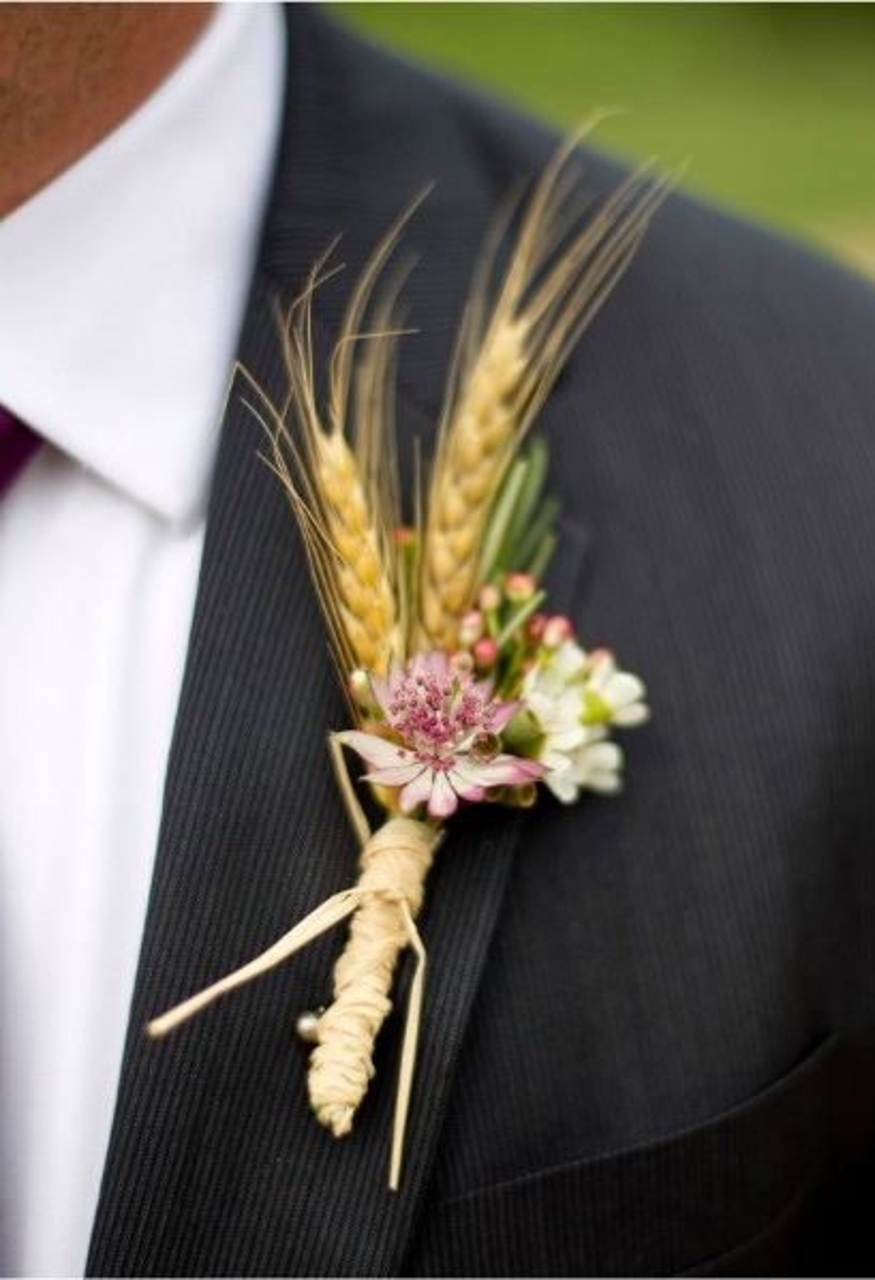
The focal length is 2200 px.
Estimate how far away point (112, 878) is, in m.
0.344
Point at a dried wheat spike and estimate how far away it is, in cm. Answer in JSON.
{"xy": [516, 367], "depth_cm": 34.5}
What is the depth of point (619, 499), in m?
0.383
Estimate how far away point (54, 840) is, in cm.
34.5
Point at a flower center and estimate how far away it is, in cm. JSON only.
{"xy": [437, 715], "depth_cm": 31.4}
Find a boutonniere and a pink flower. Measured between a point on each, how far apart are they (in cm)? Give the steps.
Boutonniere: at (439, 598), depth ≈ 34.1 cm
Pink flower: at (437, 737), depth ≈ 31.5 cm
Offset across the image ≈ 2.0 cm
Depth offset = 34.1 − 31.5 = 2.6 cm
Total distance = √(offset across the image² + depth offset²) = √(2.0² + 2.6²) = 3.3 cm
